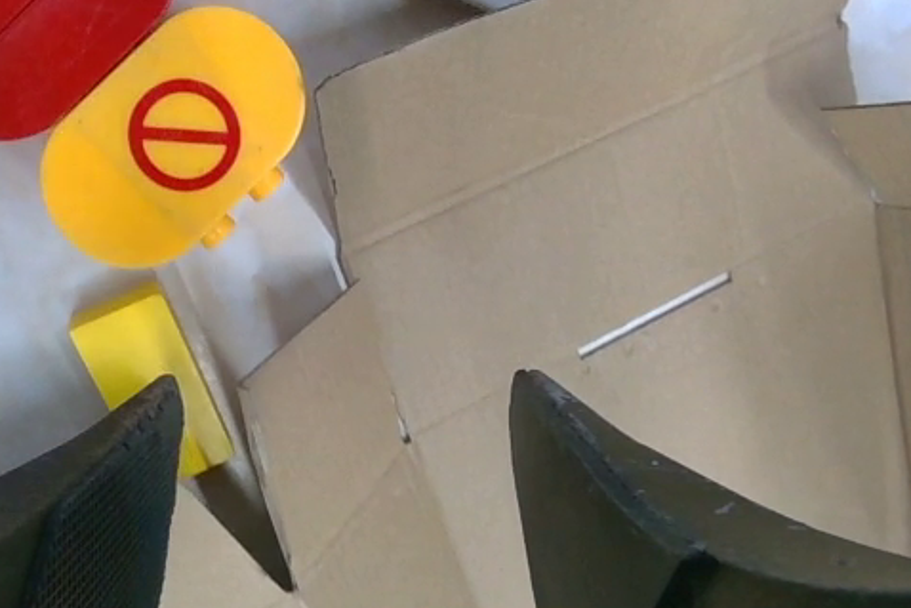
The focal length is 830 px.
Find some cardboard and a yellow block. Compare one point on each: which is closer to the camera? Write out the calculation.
Cardboard: pixel (603, 161), depth ≈ 24.6 cm
Yellow block: pixel (172, 143), depth ≈ 17.7 cm
Compare the depths: 17.7 < 24.6
Closer to the camera: yellow block
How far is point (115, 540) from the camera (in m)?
0.102
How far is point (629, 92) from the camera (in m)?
0.237
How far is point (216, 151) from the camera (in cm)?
18.0
